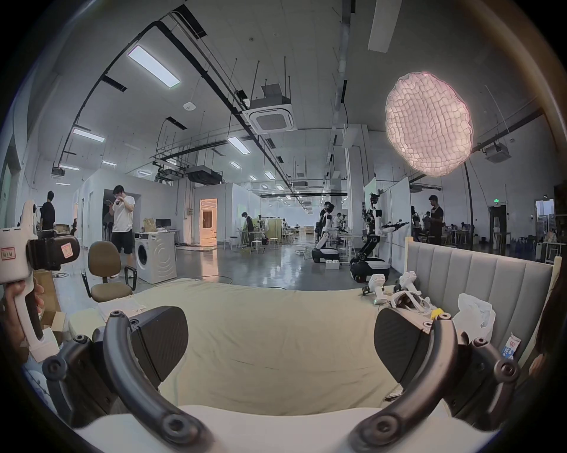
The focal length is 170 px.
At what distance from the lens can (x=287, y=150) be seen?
7.976m

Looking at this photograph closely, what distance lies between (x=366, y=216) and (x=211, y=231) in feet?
22.199

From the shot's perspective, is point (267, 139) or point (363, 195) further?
point (267, 139)

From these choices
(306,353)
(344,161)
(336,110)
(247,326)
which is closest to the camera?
(306,353)

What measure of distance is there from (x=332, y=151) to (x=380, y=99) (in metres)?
3.300

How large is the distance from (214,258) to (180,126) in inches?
220.08

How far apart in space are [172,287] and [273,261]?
11.716ft

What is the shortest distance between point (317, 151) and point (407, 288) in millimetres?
7918

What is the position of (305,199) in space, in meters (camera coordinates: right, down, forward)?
(1.020, -1.274, 7.650)

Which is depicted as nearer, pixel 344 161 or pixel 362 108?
pixel 362 108

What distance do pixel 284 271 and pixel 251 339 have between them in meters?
2.997

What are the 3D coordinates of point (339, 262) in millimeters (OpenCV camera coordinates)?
(1253, 812, 3569)

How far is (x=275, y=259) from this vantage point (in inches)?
190.03

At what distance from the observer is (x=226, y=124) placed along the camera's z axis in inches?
222.69

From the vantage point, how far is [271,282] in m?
2.817

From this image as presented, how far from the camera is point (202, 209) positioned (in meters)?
7.510

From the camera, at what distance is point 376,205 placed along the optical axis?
266.0 centimetres

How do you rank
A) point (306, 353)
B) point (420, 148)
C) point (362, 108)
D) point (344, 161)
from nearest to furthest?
point (306, 353) → point (420, 148) → point (362, 108) → point (344, 161)

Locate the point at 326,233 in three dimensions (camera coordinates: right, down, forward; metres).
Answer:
(1.087, 0.165, 4.210)

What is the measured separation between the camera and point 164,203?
637.5cm

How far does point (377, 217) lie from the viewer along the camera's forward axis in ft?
8.000

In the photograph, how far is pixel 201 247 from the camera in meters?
6.384

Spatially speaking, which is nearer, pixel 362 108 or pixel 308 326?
pixel 308 326
